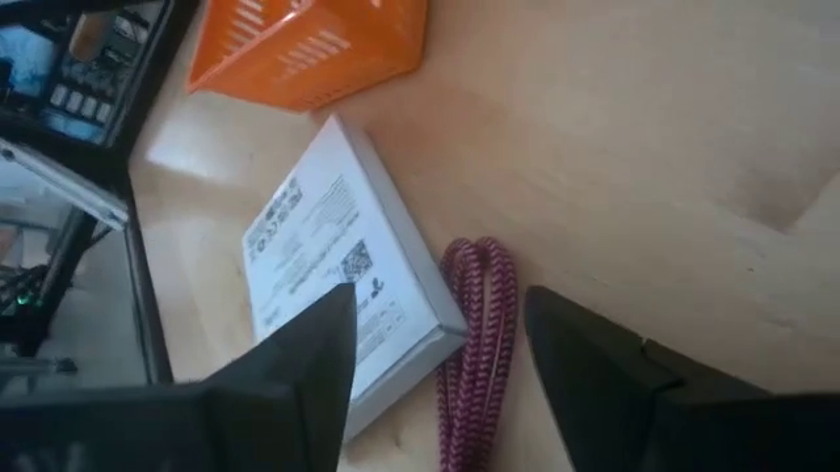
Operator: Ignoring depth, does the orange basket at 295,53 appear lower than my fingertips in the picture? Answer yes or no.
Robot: No.
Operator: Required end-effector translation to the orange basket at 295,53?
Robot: About 2.3 inches left, 2.5 inches up and 3.4 inches forward.
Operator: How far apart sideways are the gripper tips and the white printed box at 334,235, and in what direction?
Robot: Maybe 1.5 inches left.
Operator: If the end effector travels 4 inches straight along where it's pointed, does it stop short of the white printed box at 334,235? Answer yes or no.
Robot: No
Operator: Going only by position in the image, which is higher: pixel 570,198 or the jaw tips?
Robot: In the image, pixel 570,198 appears higher than the jaw tips.
